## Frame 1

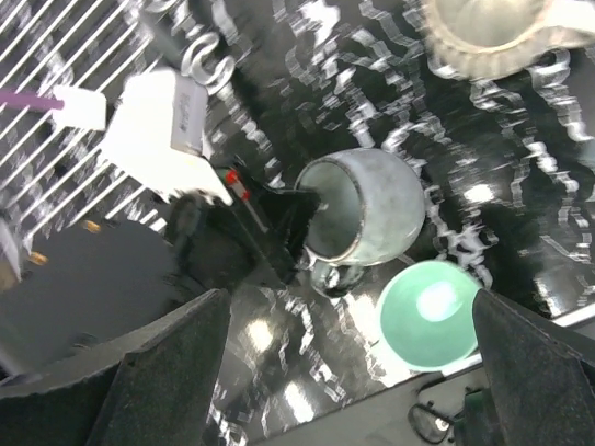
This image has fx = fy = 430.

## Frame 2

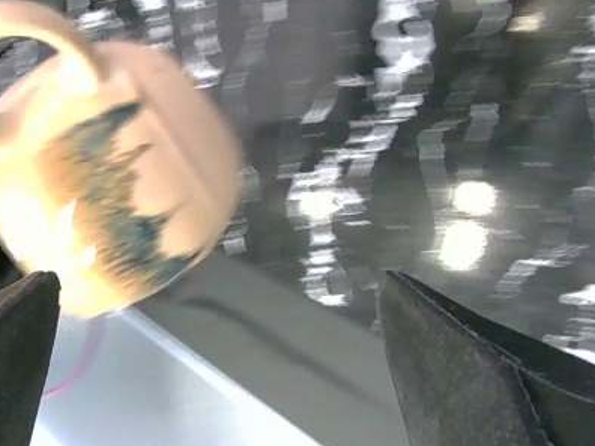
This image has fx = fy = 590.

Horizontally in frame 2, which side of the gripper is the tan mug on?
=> left
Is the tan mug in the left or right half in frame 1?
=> right
